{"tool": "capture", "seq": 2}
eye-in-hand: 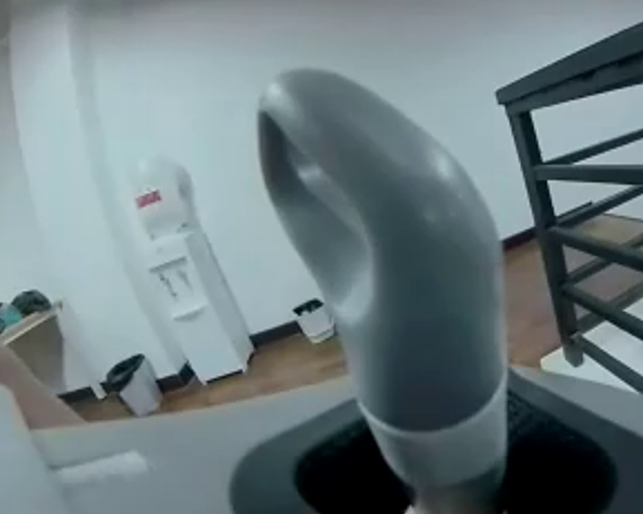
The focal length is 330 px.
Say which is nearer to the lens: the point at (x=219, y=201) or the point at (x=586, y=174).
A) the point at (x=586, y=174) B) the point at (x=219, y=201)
A
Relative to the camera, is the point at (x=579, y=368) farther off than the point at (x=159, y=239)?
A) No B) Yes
A
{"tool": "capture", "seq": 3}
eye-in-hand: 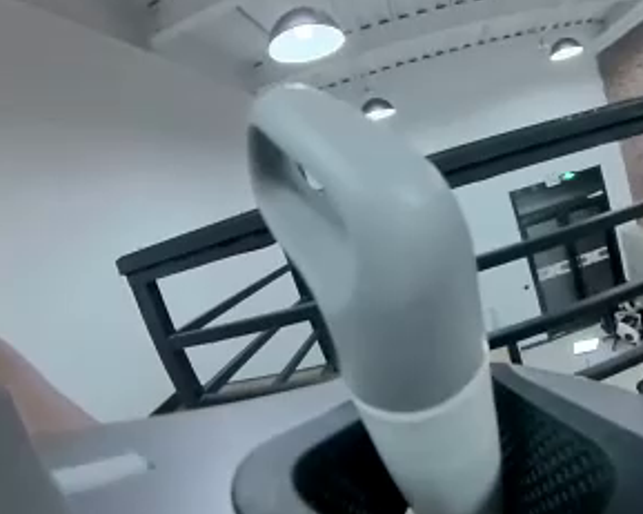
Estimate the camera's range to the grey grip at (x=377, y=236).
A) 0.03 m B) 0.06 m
B
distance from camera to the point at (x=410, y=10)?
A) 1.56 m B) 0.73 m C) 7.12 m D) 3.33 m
D
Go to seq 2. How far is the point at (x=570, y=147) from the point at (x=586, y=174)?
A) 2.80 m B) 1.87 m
B
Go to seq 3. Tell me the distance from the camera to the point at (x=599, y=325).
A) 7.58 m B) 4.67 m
B
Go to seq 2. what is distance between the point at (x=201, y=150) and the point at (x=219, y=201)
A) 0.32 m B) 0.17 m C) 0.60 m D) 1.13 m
A
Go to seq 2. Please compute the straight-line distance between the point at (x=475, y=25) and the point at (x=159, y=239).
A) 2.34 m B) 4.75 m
A
